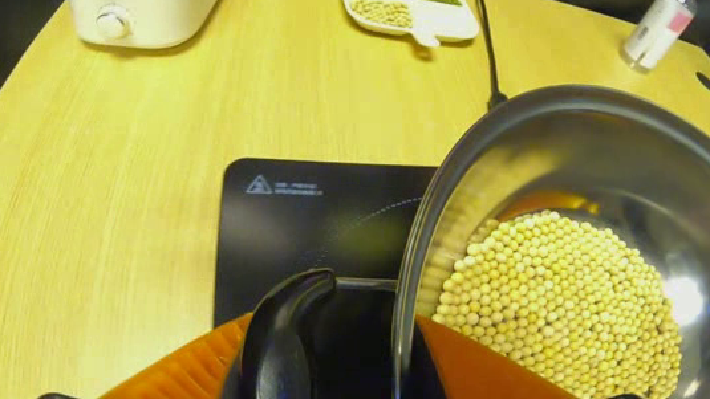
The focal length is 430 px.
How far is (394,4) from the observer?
40.7 centimetres

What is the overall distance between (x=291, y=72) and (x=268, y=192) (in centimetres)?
16.6

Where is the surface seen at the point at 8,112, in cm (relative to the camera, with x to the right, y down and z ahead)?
(-28.9, -7.1, 26.0)

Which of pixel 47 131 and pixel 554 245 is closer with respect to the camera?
pixel 554 245

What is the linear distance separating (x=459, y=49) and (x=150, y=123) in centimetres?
31.8

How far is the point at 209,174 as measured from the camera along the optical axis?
279 mm

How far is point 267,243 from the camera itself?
0.704 feet

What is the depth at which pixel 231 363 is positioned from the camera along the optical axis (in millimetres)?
106

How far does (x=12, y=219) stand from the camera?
0.729 ft

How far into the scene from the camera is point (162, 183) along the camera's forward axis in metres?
0.267

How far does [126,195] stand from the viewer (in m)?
0.255

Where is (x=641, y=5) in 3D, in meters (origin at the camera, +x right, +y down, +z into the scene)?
(0.514, -0.360, 0.546)

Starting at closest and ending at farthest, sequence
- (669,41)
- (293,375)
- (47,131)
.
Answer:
(293,375) → (47,131) → (669,41)

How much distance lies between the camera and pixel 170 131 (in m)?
0.289

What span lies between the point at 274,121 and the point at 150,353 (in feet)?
0.681

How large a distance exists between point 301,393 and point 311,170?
166 mm

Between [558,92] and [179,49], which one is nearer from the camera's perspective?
[558,92]

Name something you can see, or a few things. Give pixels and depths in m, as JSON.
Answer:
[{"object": "steel pot", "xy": [617, 187], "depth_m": 0.213}, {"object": "small bottle", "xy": [660, 21], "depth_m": 0.424}, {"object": "round wooden table", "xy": [86, 161], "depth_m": 0.260}, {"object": "black induction cooktop", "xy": [299, 207], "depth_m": 0.230}, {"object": "black handle", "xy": [282, 373], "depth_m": 0.098}]
